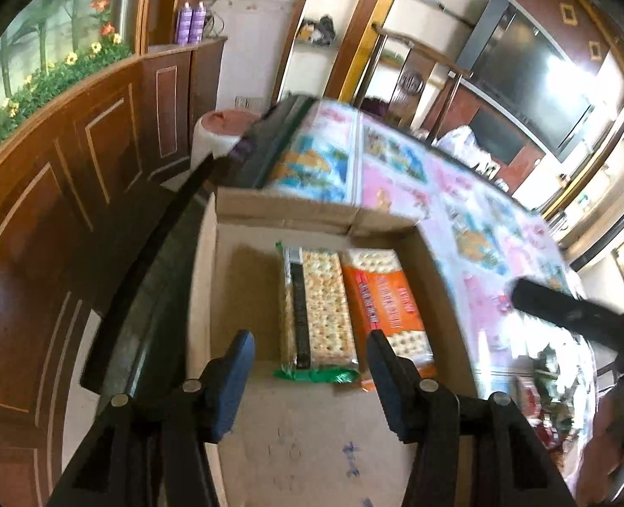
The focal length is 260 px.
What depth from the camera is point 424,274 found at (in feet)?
0.781

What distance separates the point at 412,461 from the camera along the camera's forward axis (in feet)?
0.461

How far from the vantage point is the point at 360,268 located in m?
0.209

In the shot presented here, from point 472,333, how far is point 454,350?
0.218ft

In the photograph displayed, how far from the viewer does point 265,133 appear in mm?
344

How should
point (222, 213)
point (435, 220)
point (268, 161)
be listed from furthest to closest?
point (435, 220)
point (268, 161)
point (222, 213)

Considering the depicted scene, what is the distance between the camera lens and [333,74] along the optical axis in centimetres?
111.9

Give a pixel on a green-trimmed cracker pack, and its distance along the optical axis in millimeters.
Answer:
(325, 308), 178 millimeters

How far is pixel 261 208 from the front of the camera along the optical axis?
21.0 centimetres

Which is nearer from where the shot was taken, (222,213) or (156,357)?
(156,357)

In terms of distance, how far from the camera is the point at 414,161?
0.436 metres

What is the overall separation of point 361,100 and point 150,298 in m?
1.019

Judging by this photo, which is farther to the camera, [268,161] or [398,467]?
[268,161]

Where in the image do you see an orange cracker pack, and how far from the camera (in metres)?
(390, 303), 0.198 metres

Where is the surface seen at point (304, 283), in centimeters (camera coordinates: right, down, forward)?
(-0.5, 2.1, 18.4)

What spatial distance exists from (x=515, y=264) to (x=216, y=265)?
47.1 centimetres

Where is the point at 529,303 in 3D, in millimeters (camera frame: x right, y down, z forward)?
(105, 22, 89)

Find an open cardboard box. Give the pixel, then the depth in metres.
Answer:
[312, 438], 0.138 metres

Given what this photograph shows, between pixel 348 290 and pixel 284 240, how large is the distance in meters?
0.071

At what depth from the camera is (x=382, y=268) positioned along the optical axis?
219 mm
